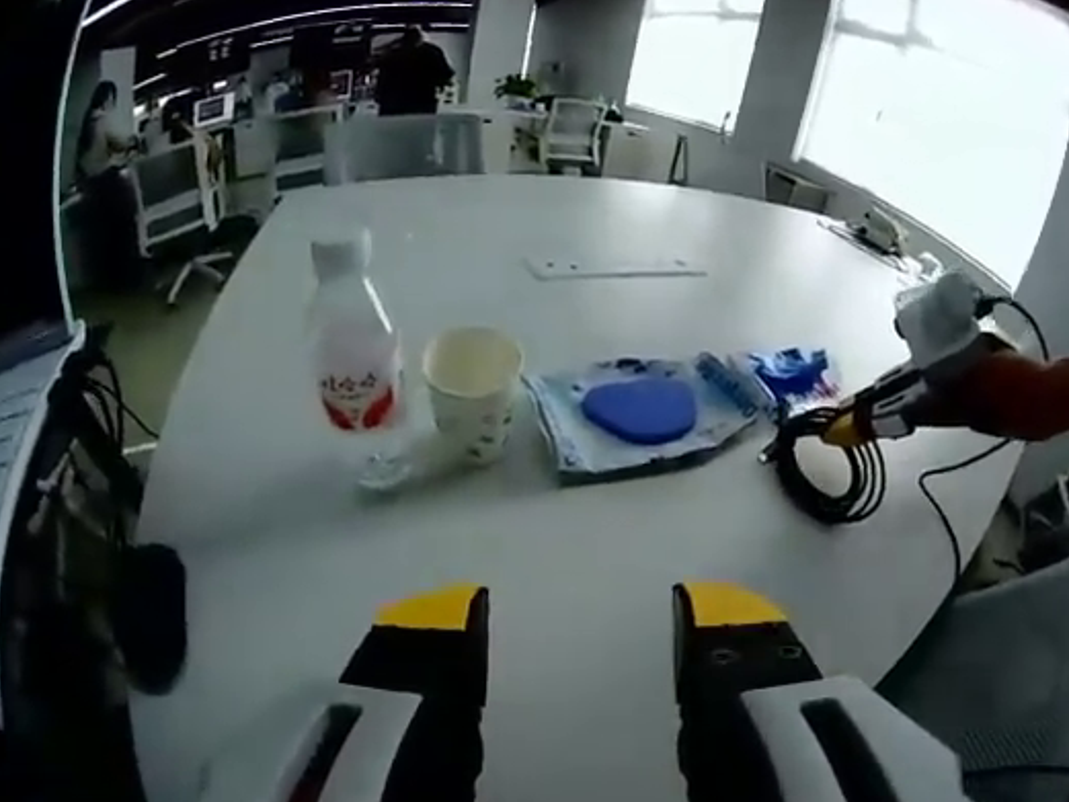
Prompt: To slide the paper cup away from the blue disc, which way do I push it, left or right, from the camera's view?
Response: left

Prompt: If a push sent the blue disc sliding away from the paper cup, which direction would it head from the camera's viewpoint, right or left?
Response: right

